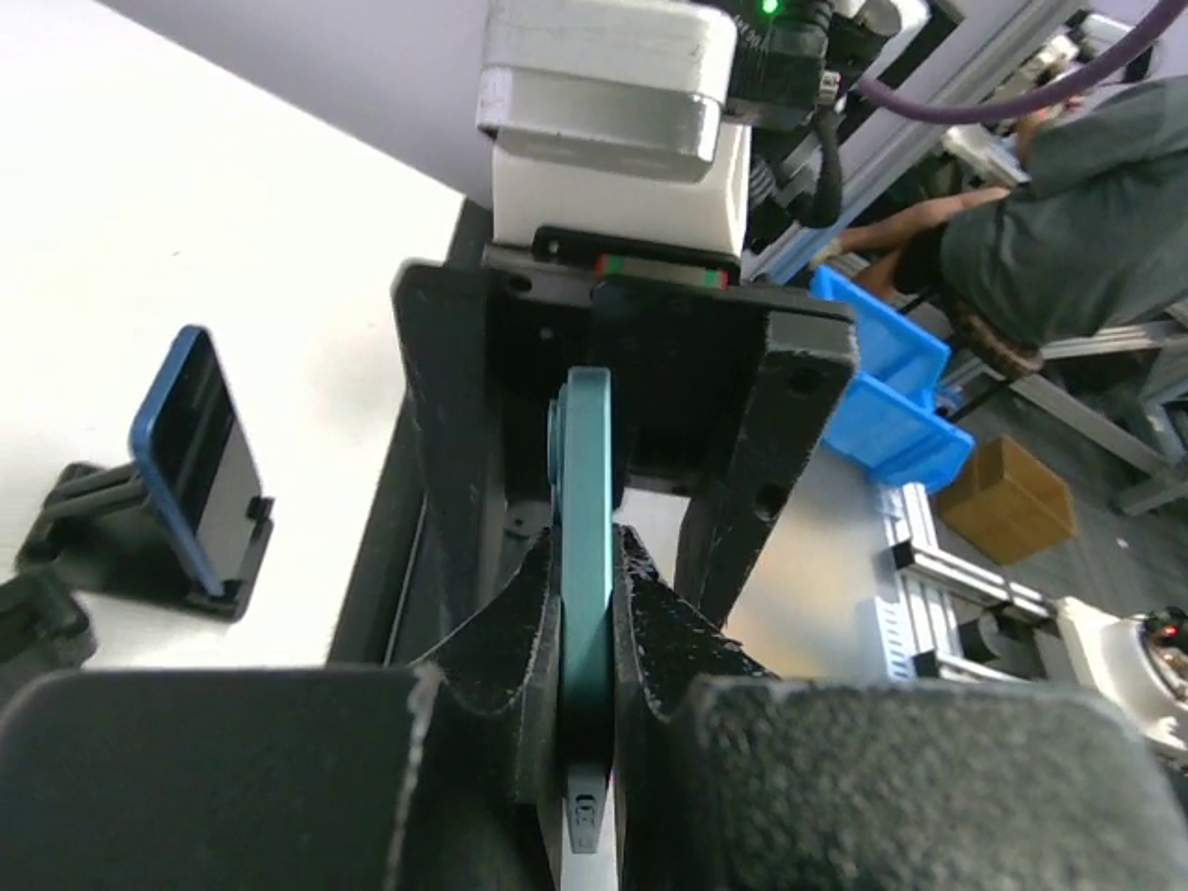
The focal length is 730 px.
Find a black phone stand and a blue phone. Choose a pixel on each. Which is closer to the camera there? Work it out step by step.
Black phone stand: pixel (104, 539), depth ≈ 39.2 cm
Blue phone: pixel (188, 409), depth ≈ 31.0 cm
Depths: 31.0 < 39.2
Answer: blue phone
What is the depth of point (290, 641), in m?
0.43
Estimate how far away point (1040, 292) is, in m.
1.69
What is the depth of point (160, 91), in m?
0.58
